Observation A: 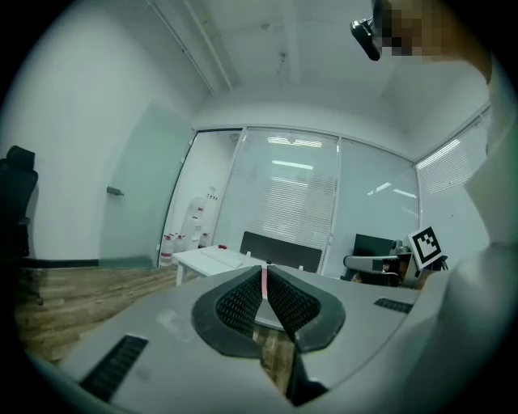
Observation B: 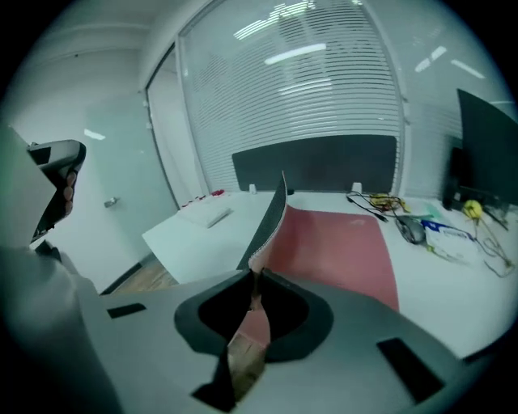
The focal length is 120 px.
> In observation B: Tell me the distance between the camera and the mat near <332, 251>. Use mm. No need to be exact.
It's about 247 millimeters away.
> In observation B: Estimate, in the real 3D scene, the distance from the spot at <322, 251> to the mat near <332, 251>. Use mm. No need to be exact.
It's about 23 millimeters.
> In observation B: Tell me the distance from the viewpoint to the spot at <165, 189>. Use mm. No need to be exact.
Somewhere near 1386 millimeters.
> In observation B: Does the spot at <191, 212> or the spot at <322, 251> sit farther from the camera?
the spot at <191, 212>
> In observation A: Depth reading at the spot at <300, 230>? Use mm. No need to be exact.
That's 1170 millimeters.
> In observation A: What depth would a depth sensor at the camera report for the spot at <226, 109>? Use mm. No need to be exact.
I'd estimate 1652 millimeters.
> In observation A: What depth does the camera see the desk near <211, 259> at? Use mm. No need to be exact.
Estimated at 852 millimeters.
